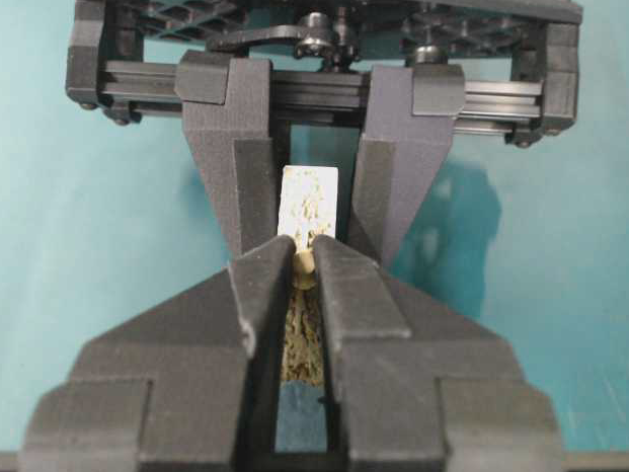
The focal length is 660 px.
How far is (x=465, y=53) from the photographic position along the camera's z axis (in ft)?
0.714

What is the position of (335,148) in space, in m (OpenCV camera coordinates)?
(0.008, -0.034, 0.256)

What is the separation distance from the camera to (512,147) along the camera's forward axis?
255 millimetres

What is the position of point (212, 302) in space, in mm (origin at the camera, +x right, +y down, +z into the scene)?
(-16, 10, 103)

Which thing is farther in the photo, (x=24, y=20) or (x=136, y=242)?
(x=24, y=20)

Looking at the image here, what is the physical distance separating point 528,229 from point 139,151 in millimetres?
151

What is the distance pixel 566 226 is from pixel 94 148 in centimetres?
18.2

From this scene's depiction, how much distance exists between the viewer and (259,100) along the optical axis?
0.588 feet

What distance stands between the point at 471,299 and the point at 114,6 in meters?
0.148

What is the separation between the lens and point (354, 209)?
0.609ft

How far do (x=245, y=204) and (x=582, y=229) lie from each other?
0.425 ft

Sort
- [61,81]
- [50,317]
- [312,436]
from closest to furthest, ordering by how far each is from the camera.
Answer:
[312,436] < [50,317] < [61,81]

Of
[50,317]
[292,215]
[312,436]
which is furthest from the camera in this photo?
[50,317]

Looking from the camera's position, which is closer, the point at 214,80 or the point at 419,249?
the point at 214,80

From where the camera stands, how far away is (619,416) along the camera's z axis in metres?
0.210

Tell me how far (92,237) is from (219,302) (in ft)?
0.505

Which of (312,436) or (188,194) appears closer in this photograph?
(312,436)

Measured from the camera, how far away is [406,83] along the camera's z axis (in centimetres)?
18.1

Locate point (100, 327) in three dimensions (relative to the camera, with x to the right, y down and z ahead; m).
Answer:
(-0.074, 0.032, 0.227)

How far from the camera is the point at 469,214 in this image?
243mm

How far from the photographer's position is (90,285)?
234 mm

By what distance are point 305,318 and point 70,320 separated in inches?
3.90

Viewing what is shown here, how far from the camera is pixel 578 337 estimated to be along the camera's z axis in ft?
0.727
